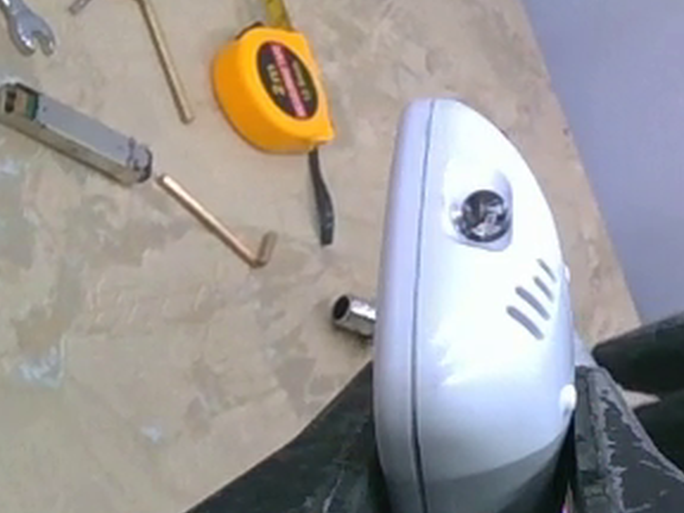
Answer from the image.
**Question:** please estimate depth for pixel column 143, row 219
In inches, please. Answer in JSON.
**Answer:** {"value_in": 16.3}

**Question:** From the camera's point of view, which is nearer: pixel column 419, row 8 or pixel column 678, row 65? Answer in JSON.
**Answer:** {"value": "pixel column 419, row 8"}

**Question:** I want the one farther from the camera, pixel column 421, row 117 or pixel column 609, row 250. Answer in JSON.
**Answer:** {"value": "pixel column 609, row 250"}

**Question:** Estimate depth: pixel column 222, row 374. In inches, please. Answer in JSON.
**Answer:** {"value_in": 16.4}

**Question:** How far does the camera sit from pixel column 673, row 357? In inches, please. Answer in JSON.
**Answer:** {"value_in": 11.1}

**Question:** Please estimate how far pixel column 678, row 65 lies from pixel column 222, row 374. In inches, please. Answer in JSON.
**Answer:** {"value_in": 21.6}

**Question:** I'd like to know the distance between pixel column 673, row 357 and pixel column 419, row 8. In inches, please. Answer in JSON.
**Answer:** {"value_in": 17.3}

